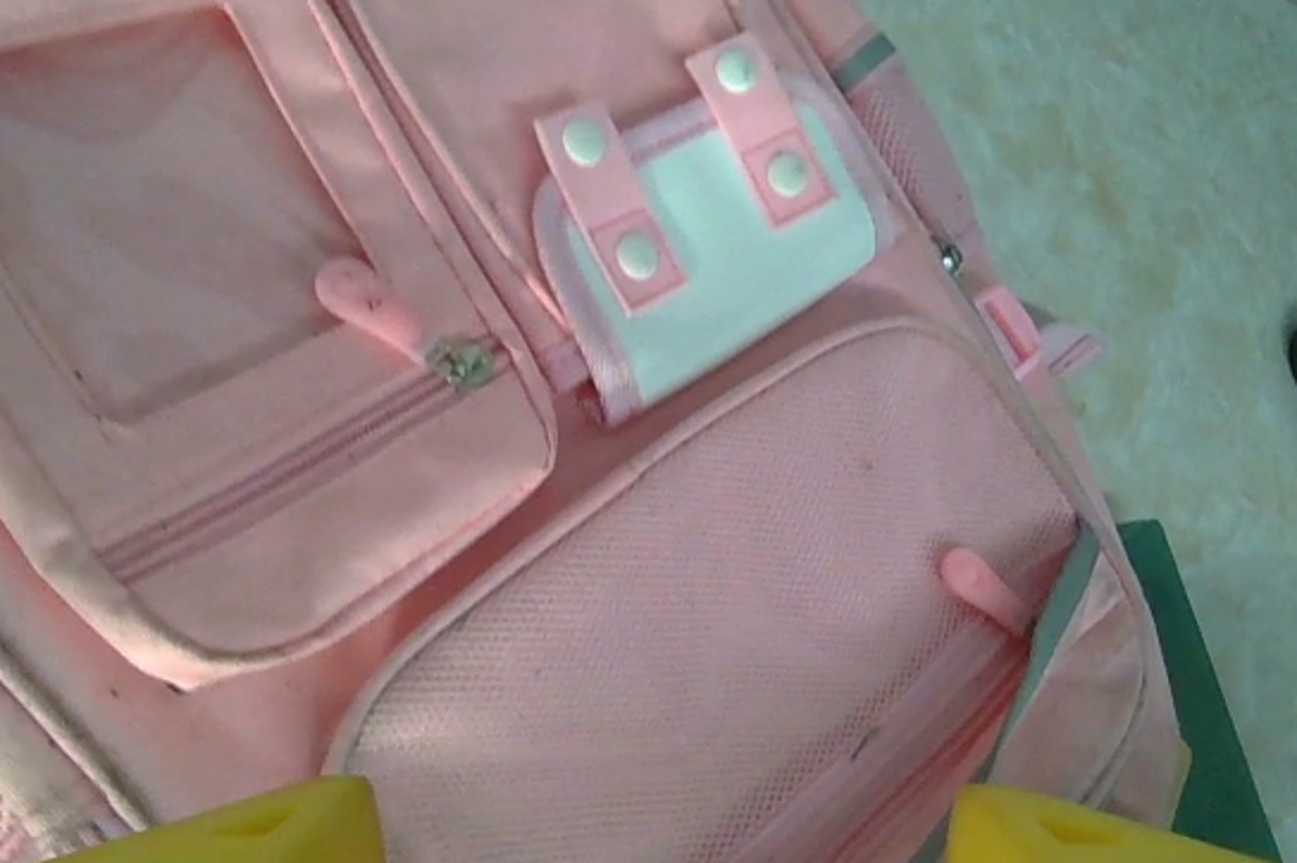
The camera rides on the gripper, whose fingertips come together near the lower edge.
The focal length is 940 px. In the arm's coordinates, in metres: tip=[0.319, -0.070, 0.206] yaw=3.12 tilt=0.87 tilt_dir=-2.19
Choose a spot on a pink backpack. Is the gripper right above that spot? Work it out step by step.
Pink backpack: at (478, 377)
Going straight down, the gripper lands at: (334, 760)
Offset right in the picture ≈ 0.028 m
Offset up in the picture ≈ 0.090 m
Picture right, in the arm's axes = (cos(yaw), sin(yaw)) = (cos(3.12), sin(3.12)) = (-1.000, 0.022)
Picture up, in the arm's axes = (-sin(yaw), cos(yaw)) = (-0.022, -1.000)
Move = offset right × picture right + offset up × picture up = 0.028 × (-1.000, 0.022) + 0.090 × (-0.022, -1.000) = (-0.030, -0.089) m
Target = tip + move = (0.319, -0.070) + (-0.030, -0.089) = (0.289, -0.159) m
Length of the move = √((-0.030)² + (-0.089)²) = 0.094 m
Lined up (within 0.02 m)? 0.094 ≥ 0.02, so no
